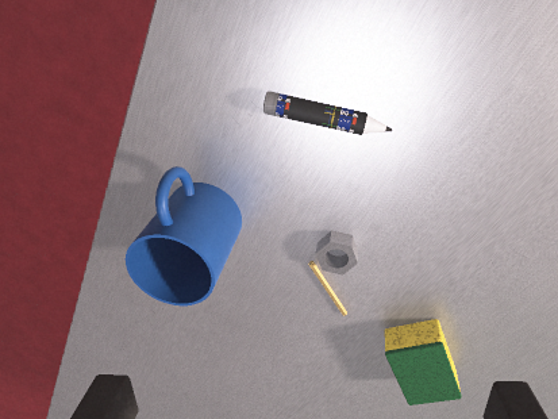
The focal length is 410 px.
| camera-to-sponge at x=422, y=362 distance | 441 millimeters |
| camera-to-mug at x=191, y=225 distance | 361 millimeters |
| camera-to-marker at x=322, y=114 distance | 343 millimeters |
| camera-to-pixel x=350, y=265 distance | 414 millimeters |
